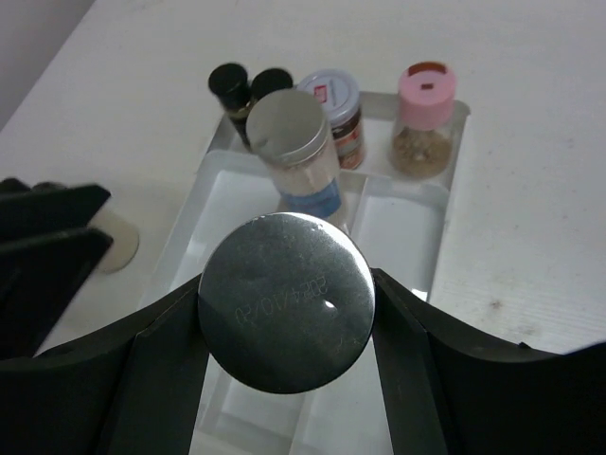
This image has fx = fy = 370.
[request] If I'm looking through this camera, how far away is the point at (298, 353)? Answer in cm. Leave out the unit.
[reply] 11.6
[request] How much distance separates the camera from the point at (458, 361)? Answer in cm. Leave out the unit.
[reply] 6.0
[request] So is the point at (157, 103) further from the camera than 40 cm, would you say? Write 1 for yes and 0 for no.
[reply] 1
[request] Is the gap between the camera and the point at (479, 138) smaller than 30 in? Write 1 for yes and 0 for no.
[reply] 1
